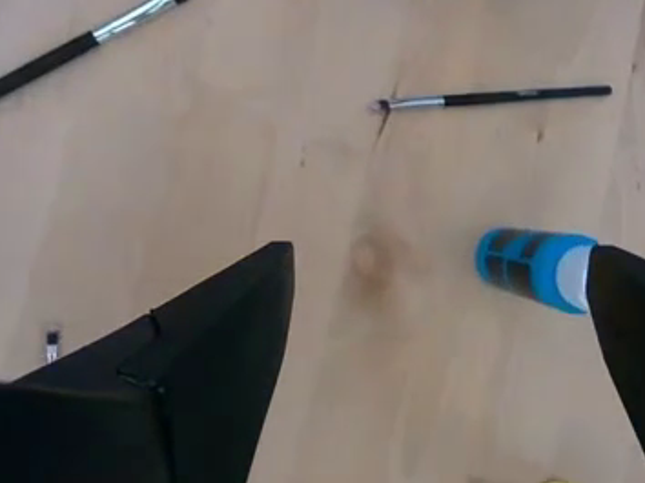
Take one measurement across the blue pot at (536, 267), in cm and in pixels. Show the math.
Physical size ~ 2.9 cm
Edge pixels: (530, 293), (538, 230)
Size in pixels = sqrt((538 - 530)**2 + (293 - 230)**2) = 64 px
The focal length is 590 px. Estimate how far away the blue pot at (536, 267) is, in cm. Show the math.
Distance from the camera = focal length * physical size / size in pixels = 590 * 2.9 / 64 = 26.7 cm
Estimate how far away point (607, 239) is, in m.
0.34
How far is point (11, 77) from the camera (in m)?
0.27
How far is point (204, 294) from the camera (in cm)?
8.1
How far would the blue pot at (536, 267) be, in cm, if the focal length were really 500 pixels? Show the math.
Distance from the camera = focal length * physical size / size in pixels = 500 * 2.9 / 64 = 22.7 cm
